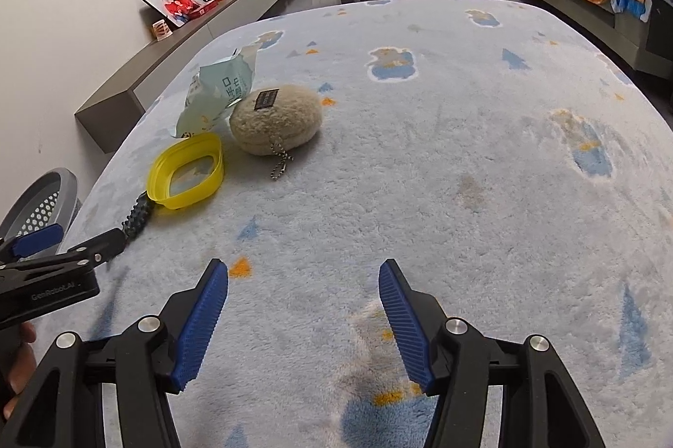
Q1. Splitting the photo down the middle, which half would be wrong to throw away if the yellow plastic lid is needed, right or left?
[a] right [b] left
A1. b

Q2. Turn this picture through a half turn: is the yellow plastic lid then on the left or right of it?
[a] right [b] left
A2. a

